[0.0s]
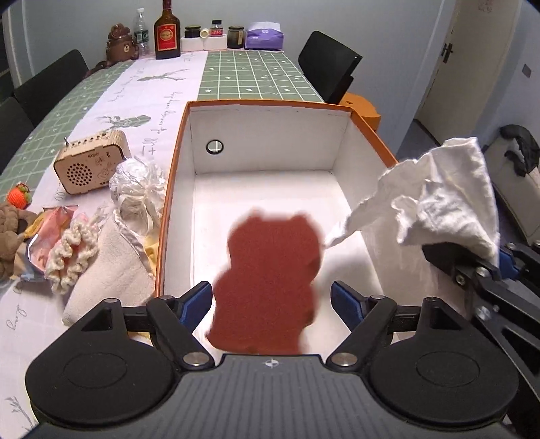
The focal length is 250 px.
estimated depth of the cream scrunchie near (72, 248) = 19.2 centimeters.
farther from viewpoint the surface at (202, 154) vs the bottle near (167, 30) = The bottle near (167, 30).
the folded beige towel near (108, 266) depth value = 19.8 centimeters.
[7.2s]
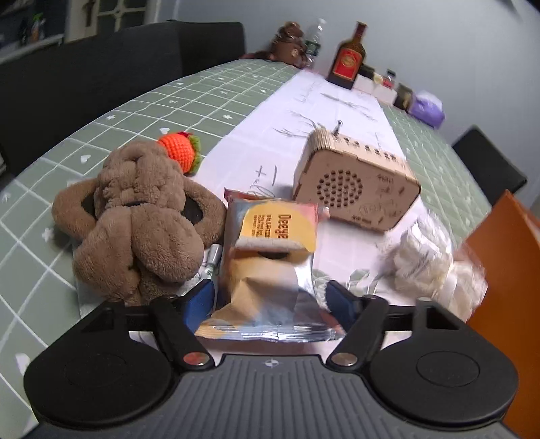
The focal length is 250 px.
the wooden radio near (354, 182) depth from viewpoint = 21.0 centimeters.
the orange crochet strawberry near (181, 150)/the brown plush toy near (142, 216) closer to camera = The brown plush toy.
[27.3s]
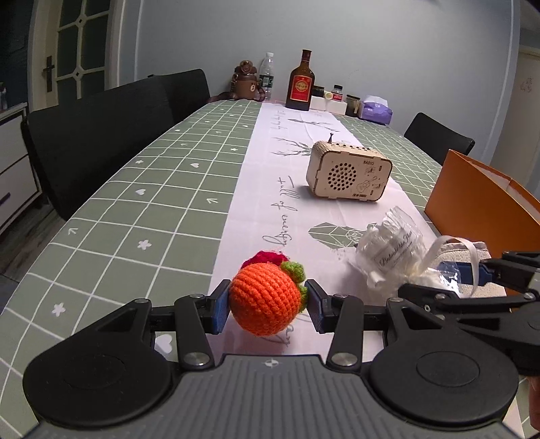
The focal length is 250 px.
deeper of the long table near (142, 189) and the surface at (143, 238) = The long table near (142, 189).
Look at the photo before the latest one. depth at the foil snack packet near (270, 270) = 12.8 centimeters.
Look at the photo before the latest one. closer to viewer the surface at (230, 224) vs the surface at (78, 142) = The surface at (230, 224).
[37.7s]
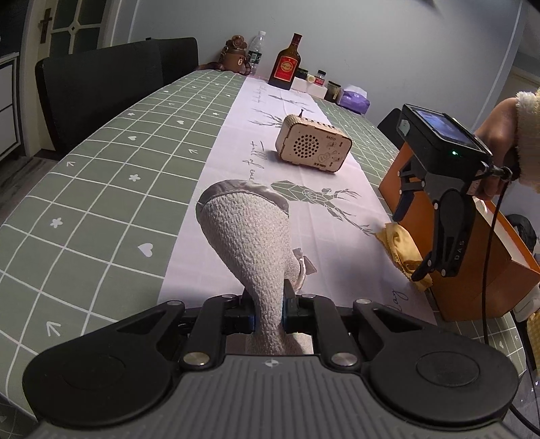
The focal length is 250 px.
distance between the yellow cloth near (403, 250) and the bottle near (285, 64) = 89.3 centimeters.
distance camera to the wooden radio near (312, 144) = 38.2 centimeters.
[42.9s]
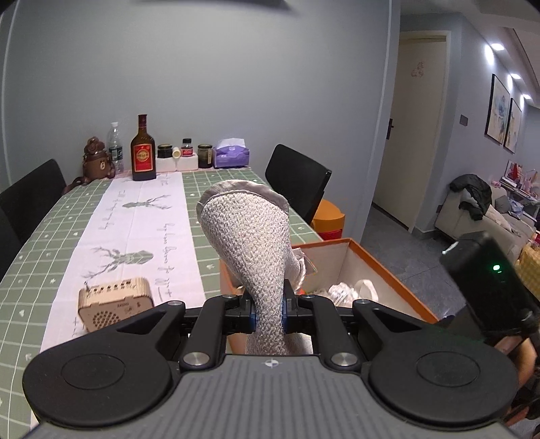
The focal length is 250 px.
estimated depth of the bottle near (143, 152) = 81.9 centimeters.
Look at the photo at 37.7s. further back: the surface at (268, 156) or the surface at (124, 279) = The surface at (268, 156).
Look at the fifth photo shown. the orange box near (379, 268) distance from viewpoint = 33.6 centimeters.
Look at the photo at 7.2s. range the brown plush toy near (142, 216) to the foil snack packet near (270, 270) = 7.5 centimeters.
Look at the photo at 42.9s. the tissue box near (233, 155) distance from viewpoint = 104.2 centimeters.
